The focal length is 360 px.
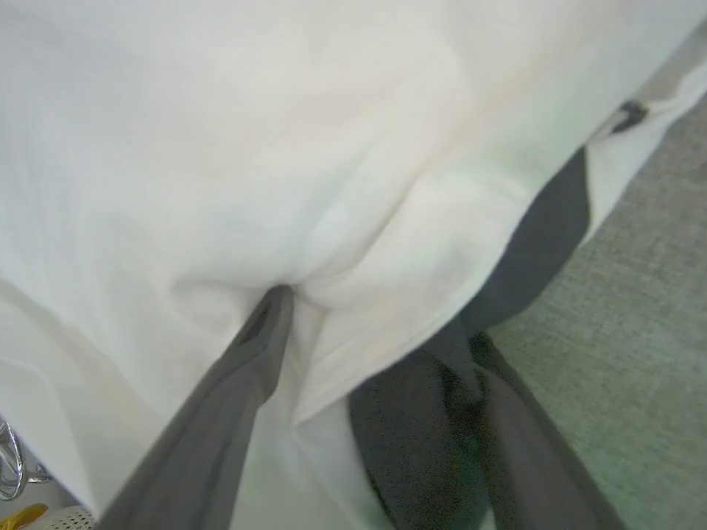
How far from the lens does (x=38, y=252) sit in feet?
0.532

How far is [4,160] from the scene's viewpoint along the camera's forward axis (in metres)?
0.154

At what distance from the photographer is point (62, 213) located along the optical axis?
0.494 feet

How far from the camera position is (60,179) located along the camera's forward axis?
147 mm

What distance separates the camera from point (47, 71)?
0.455ft

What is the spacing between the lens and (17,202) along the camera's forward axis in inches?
6.19

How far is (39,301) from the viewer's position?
0.546 feet

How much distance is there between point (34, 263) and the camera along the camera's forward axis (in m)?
0.164
